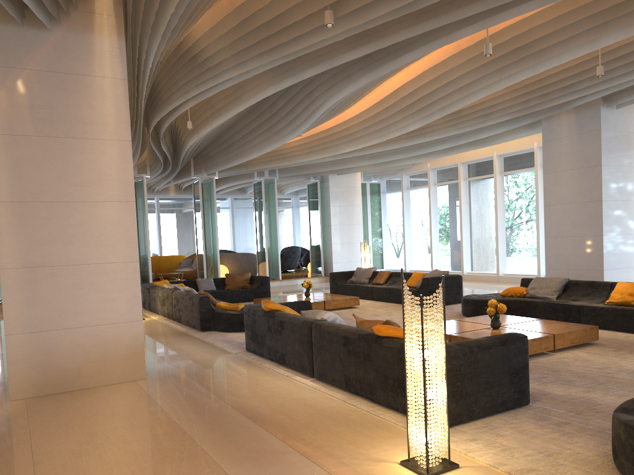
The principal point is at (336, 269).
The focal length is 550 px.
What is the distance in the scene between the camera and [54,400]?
5.14 meters

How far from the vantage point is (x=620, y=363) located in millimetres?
5532

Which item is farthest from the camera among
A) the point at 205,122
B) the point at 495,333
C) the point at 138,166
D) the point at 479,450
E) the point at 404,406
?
the point at 138,166

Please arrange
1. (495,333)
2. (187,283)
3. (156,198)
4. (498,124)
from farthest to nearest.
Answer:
1. (156,198)
2. (187,283)
3. (498,124)
4. (495,333)

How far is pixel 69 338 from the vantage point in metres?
5.43

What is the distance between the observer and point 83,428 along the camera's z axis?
4.29 m

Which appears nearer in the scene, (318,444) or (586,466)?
(586,466)

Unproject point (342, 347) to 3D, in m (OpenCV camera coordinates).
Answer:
(0.05, 0.70, 4.90)

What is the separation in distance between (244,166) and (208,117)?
239 inches

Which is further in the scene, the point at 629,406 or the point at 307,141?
the point at 307,141

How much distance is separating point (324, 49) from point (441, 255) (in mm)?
11551

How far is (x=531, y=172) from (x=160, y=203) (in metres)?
15.0

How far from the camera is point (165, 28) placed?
19.2ft

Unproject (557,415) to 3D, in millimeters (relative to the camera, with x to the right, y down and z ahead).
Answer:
(1633, 1083, 4047)

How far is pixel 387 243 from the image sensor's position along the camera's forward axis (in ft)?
65.3

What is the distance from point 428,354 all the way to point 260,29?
4.58 meters

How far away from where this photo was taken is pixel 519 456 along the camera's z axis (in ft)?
11.0

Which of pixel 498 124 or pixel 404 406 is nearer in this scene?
pixel 404 406

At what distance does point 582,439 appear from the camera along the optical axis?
3.57 metres

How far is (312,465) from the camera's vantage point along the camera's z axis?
3387 millimetres

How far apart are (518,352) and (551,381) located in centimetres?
103

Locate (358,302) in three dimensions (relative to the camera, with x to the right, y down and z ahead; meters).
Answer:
(0.45, 0.66, 10.92)

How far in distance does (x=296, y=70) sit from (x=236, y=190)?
17046mm
